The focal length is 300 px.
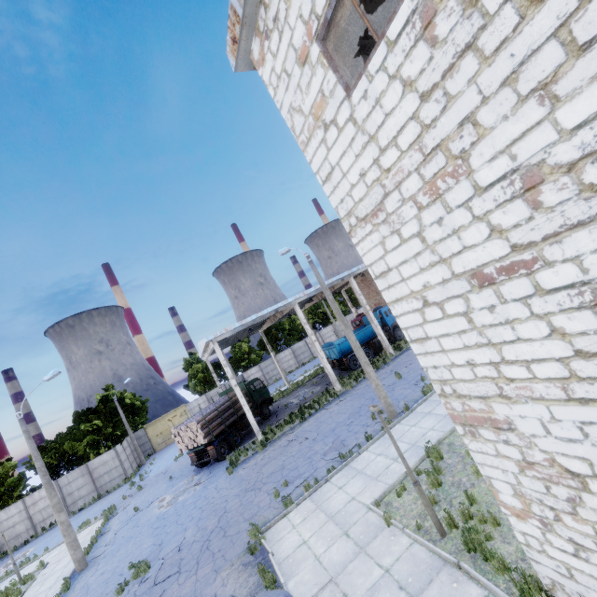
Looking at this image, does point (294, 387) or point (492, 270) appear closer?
point (492, 270)

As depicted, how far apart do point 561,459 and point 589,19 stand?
4.57m

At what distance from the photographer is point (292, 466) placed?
14664mm

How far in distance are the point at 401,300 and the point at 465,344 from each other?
1.17 metres

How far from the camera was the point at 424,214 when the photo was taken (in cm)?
402

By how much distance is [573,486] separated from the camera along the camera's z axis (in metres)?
3.80

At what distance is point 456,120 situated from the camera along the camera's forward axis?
324 centimetres

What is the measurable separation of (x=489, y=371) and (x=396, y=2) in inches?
306

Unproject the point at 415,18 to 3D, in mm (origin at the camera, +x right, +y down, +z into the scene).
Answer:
(1246, -2982, 3176)

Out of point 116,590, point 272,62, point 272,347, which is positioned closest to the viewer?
point 272,62

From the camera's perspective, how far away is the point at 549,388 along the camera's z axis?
355cm

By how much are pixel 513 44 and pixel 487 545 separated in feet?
27.9

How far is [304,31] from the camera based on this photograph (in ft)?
14.7

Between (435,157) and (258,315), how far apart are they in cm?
1949

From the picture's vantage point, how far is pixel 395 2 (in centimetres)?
643

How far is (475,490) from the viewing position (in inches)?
306

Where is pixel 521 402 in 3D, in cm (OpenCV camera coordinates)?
(294, 137, 393)

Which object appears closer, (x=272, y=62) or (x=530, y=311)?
(x=530, y=311)

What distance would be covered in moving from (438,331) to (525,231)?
77.1 inches

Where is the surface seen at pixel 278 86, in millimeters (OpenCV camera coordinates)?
(-371, -3921, 5516)

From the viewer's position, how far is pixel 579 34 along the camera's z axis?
2.28 metres

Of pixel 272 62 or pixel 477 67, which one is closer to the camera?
pixel 477 67

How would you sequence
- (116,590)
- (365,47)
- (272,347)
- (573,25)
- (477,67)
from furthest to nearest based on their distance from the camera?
(272,347)
(116,590)
(365,47)
(477,67)
(573,25)
